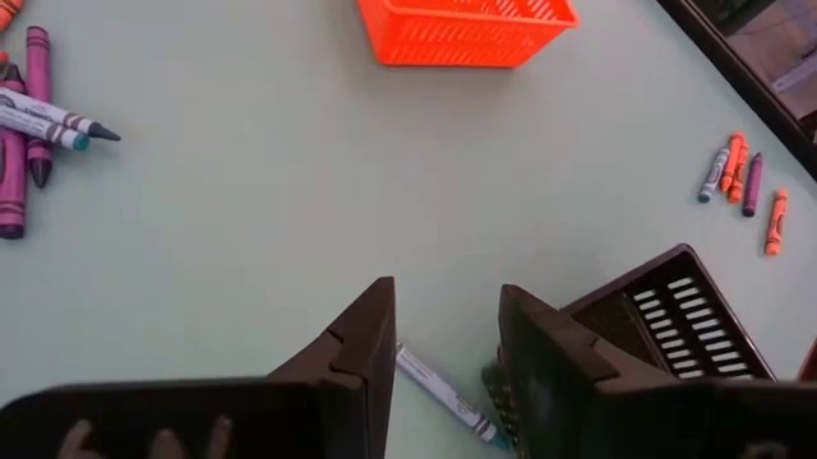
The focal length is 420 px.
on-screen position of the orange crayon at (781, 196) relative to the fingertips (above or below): Above
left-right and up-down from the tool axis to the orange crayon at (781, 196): Right: 13.5 inches and down: 2.0 inches
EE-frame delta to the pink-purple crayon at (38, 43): Left: 7.9 inches, up: 2.8 inches and forward: 5.3 inches
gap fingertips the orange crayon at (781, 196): 17.6 inches
